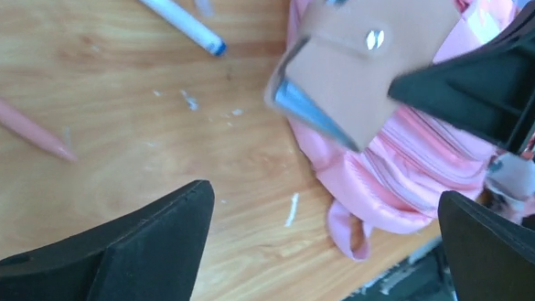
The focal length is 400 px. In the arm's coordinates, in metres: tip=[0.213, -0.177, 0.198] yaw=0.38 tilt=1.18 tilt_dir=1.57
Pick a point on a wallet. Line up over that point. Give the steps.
Wallet: at (360, 59)
Where the gripper would land: (151, 196)
Error right in the image ≈ 0.058 m
Error up in the image ≈ 0.079 m
Image right, in the arm's axes = (cos(yaw), sin(yaw)) = (cos(0.38), sin(0.38)) = (0.929, 0.371)
Image up, in the arm's axes = (-sin(yaw), cos(yaw)) = (-0.371, 0.929)
Move = error right × image right + error up × image up = 0.058 × (0.929, 0.371) + 0.079 × (-0.371, 0.929) = (0.025, 0.095) m
Target = tip + move = (0.213, -0.177) + (0.025, 0.095) = (0.238, -0.082) m
Distance to move = √(0.025² + 0.095²) = 0.098 m
Lined up to begin with (within 0.02 m)? 0.098 ≥ 0.02, so no
